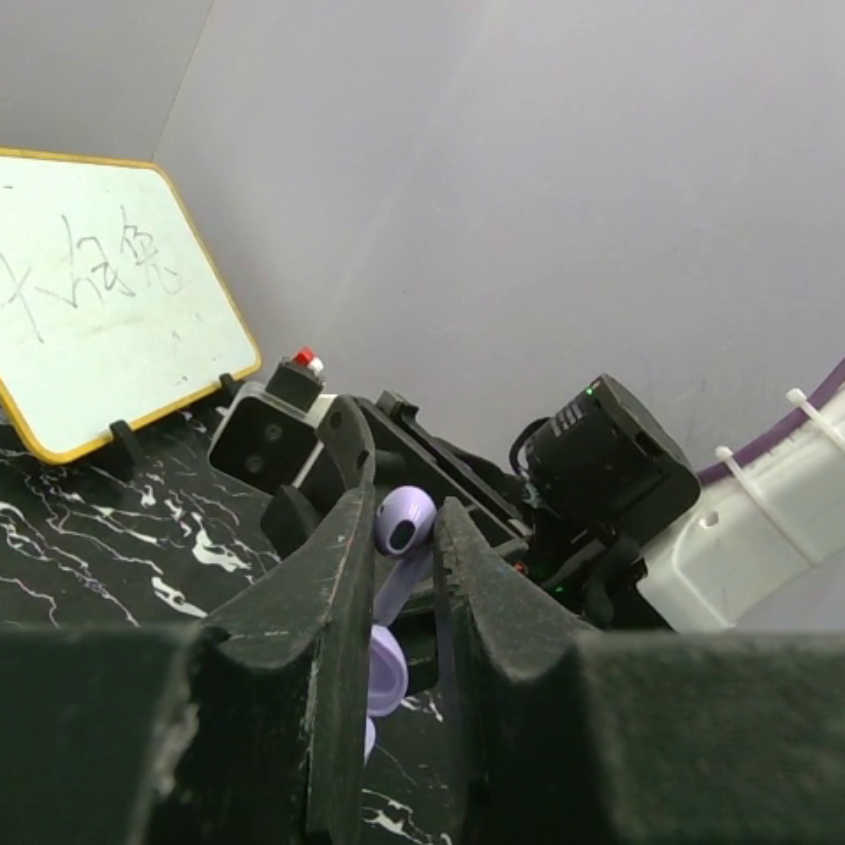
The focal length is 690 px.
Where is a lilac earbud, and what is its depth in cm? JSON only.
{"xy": [407, 514], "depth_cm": 13.7}
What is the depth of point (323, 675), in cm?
6.5
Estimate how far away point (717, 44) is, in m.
0.536
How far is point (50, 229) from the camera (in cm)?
48.2
